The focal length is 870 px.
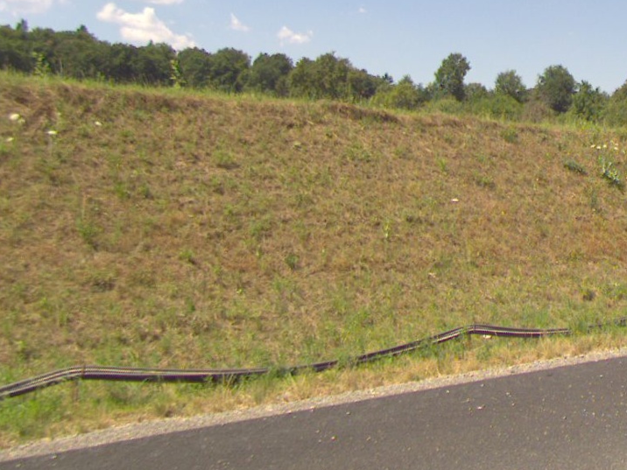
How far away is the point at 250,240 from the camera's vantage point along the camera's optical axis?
11.4m

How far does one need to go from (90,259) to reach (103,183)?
154 cm

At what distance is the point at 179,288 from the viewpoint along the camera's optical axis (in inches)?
405

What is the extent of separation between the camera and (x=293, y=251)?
11.4 m

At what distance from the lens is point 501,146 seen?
15846mm

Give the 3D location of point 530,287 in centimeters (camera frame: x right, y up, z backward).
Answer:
(307, -74, -1216)

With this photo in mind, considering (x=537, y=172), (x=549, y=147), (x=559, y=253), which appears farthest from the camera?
(x=549, y=147)

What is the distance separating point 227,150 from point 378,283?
10.4 ft

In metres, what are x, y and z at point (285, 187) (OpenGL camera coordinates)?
(-0.36, 0.65, -12.67)

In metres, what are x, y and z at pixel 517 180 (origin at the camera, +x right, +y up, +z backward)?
(3.59, 0.92, -15.06)

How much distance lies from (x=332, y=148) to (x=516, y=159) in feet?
12.3

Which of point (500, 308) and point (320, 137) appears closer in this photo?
point (500, 308)

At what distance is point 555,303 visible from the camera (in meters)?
11.8

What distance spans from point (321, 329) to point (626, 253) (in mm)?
6535

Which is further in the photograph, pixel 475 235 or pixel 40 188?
pixel 475 235

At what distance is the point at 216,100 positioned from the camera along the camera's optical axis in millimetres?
13956

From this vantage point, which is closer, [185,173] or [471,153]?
[185,173]

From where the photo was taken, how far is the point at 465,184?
14.3 meters

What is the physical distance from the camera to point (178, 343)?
30.7ft

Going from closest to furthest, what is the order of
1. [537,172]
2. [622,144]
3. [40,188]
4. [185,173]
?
[40,188]
[185,173]
[537,172]
[622,144]

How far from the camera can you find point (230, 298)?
1035 centimetres

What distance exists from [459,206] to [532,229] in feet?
4.52

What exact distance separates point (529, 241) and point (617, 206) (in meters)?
3.11
